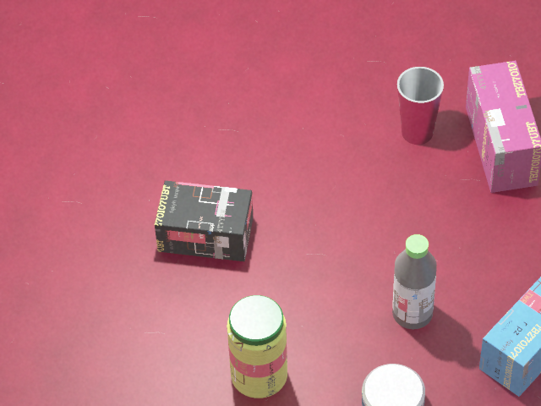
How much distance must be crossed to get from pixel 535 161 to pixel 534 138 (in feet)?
0.120

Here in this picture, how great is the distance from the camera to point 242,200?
2831mm

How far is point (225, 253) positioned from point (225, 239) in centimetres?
3.4

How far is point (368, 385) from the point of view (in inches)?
105.84

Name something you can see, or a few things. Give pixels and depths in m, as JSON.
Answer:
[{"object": "box", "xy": [504, 126], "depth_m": 2.863}, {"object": "jar", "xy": [257, 346], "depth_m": 2.613}]

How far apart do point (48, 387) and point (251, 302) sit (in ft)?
1.052

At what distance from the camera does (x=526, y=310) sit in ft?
8.854

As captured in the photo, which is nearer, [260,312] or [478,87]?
[260,312]

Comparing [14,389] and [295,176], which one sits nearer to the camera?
[14,389]

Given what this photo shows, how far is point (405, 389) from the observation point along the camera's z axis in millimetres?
2683

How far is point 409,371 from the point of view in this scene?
269.9cm

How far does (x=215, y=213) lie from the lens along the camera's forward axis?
9.247 ft

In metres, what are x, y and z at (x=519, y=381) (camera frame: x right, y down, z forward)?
(0.333, 0.239, 2.684)

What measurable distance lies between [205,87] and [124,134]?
14.9cm

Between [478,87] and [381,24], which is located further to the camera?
[381,24]

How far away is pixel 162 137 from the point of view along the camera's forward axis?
9.795 feet

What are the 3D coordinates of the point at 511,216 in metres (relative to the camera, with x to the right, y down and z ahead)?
(0.348, 0.019, 2.888)

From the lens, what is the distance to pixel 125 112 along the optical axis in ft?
9.890
